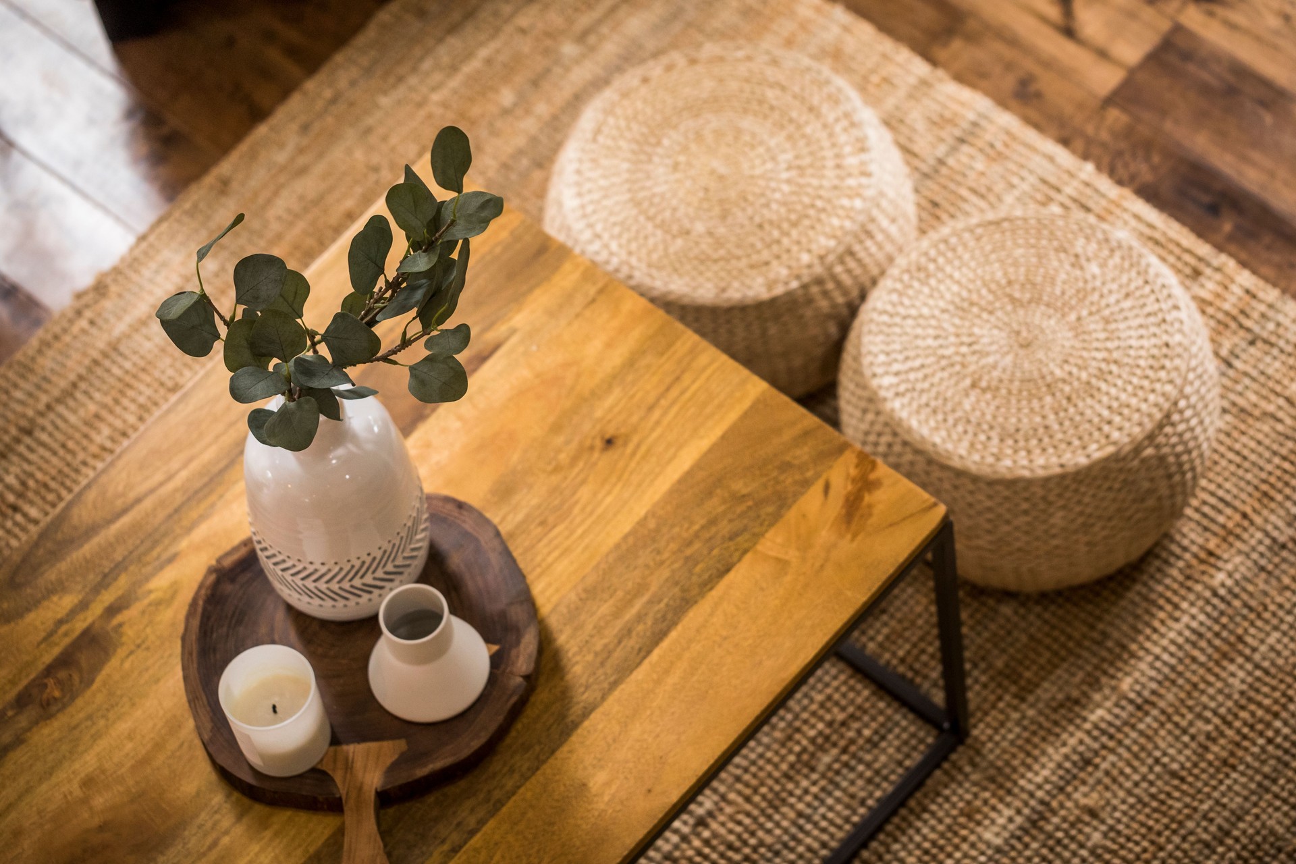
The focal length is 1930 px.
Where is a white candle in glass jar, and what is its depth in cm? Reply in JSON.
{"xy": [275, 710], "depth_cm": 166.4}
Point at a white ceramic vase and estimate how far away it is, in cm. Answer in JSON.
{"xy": [337, 513], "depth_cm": 159.9}
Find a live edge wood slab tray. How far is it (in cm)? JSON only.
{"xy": [345, 666], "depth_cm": 177.5}
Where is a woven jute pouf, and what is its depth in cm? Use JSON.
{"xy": [1036, 393], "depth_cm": 208.6}
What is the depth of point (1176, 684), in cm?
228.2
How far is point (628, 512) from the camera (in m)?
1.850
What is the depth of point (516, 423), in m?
1.910
